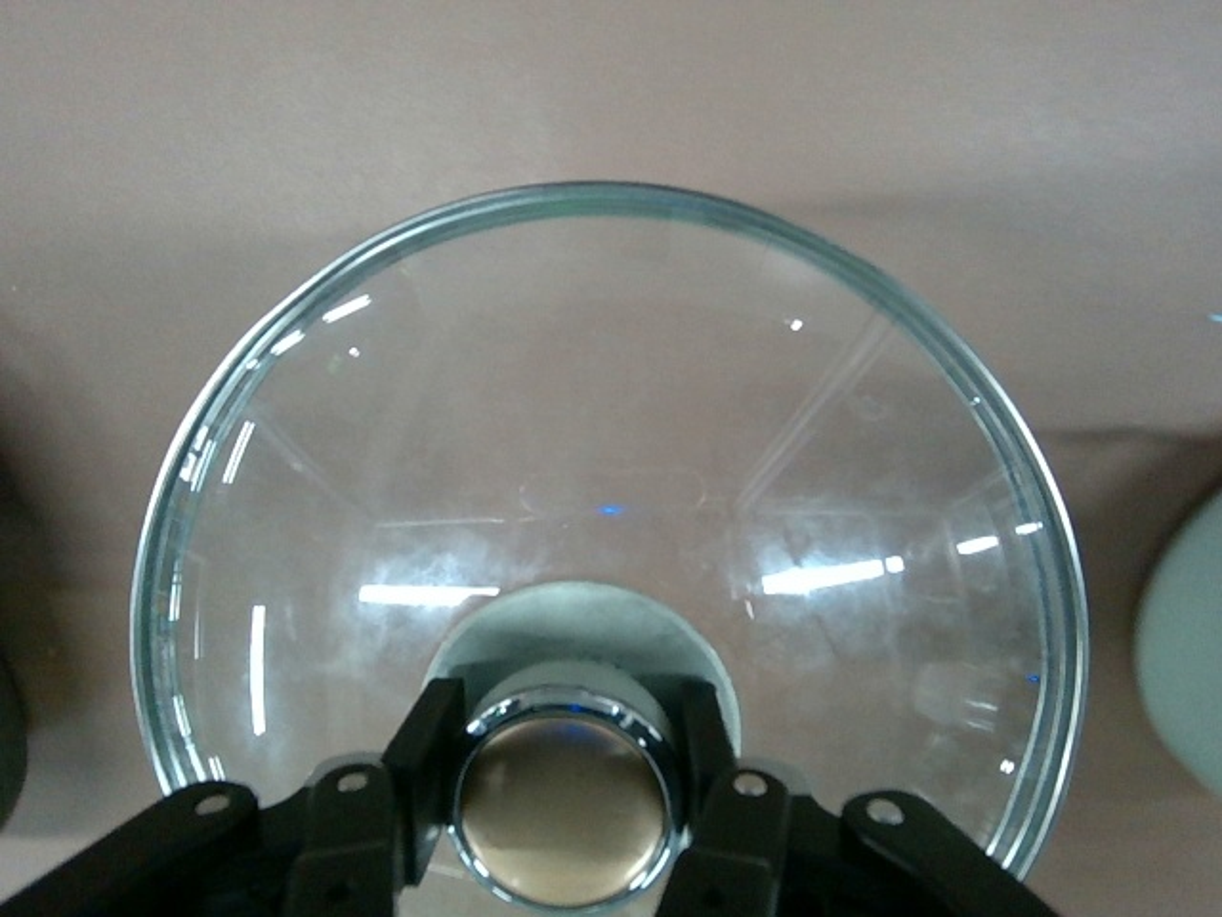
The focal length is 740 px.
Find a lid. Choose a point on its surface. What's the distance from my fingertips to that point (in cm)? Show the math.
Where the fingertips would meet: pixel (570, 746), depth ~ 16.4 cm
Lid: pixel (302, 587), depth ~ 23.6 cm
Ahead = object depth - fingertip depth = 23.6 - 16.4 = 7.2 cm
Right of the fingertips ~ -9.0 cm
Down from the fingertips ~ -2.4 cm
Total distance = sqrt(ahead**2 + right**2 + down**2) = sqrt(7.2**2 + (-9.0)**2 + (-2.4)**2) = 11.8 cm
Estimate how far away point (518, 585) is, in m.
0.277
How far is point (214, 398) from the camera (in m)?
0.184
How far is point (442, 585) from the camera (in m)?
0.265
